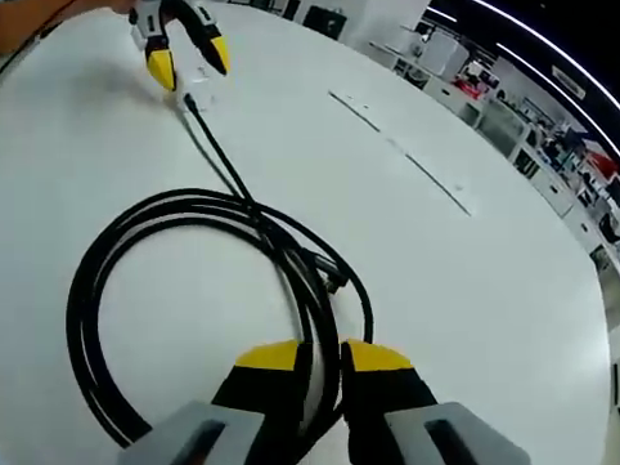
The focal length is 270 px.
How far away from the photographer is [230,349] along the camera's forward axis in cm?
12.4

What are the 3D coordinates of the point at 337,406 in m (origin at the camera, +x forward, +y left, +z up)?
(0.116, -0.013, -0.088)

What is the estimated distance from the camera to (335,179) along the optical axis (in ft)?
0.816

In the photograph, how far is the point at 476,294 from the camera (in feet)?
0.693

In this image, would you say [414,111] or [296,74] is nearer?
[296,74]

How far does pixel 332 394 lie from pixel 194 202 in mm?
141

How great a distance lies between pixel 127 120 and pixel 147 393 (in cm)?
24.1

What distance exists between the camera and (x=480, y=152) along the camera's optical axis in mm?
571

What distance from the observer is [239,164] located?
21.9 cm

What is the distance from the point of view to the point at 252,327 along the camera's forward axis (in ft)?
0.445

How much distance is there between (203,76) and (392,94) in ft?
1.664

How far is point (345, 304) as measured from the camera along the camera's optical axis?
0.165 m

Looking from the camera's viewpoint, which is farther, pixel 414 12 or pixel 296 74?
pixel 414 12

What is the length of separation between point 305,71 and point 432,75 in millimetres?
2022

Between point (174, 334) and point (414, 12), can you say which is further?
point (414, 12)

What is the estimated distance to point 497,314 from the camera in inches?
7.99

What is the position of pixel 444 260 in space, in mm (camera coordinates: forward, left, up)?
(226, -122, -27)

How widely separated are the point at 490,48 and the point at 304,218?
7124 millimetres

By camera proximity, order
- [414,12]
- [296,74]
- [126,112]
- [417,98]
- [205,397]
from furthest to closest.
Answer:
[414,12]
[417,98]
[296,74]
[126,112]
[205,397]

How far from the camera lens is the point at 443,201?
0.300 meters

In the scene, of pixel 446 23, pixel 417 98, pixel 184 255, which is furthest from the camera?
pixel 446 23

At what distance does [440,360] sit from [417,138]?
378mm

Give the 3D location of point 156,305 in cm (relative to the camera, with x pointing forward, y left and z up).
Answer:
(12.3, 8.1, -3.9)
